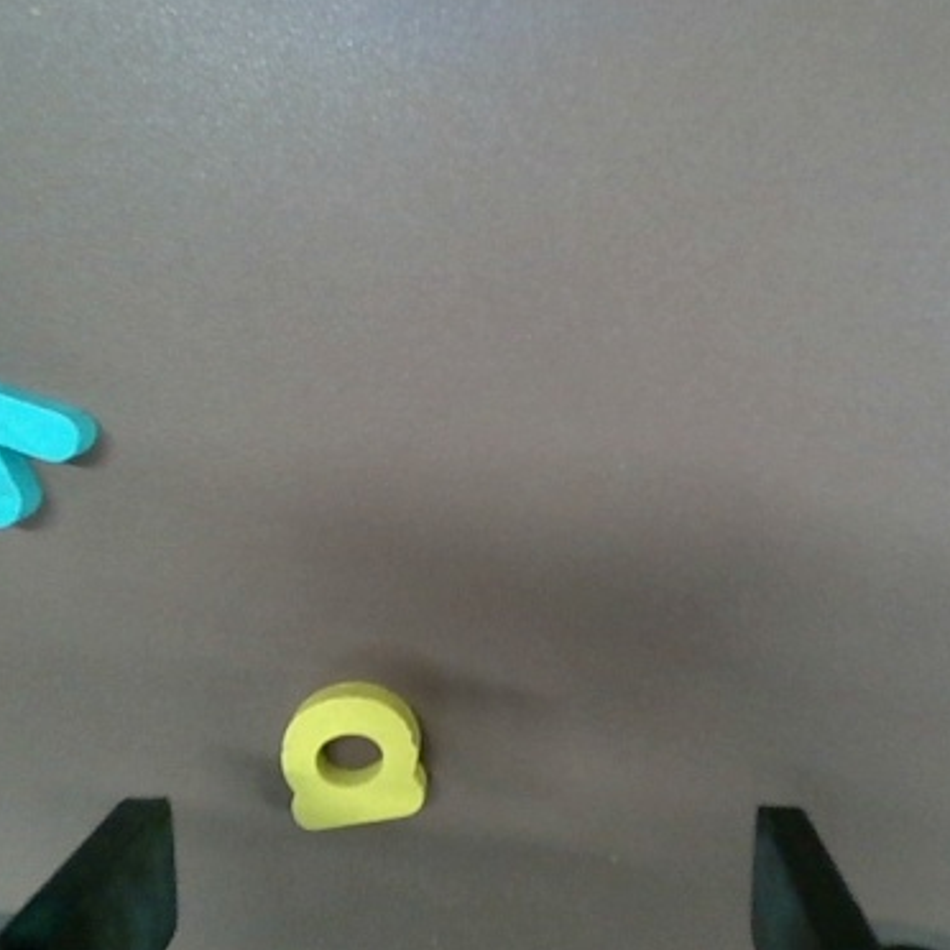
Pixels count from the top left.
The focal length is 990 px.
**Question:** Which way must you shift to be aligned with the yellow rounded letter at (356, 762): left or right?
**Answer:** left

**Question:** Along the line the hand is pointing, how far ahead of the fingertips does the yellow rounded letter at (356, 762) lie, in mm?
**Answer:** 23

